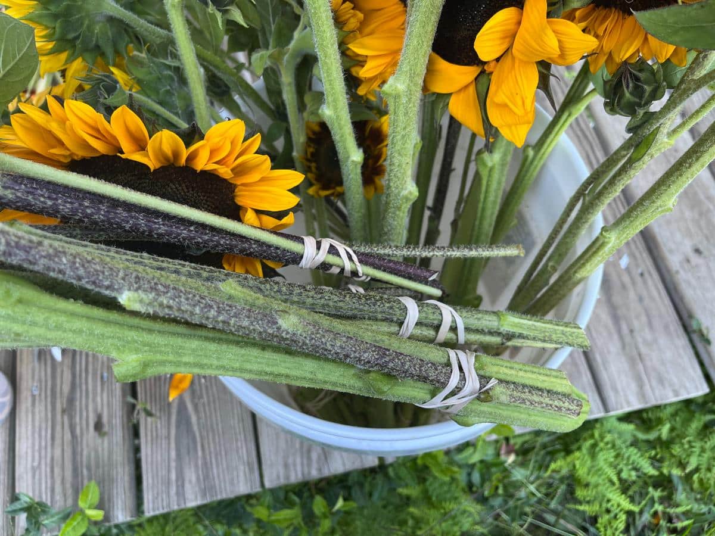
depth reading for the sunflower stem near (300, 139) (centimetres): 56
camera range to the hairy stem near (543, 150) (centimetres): 57
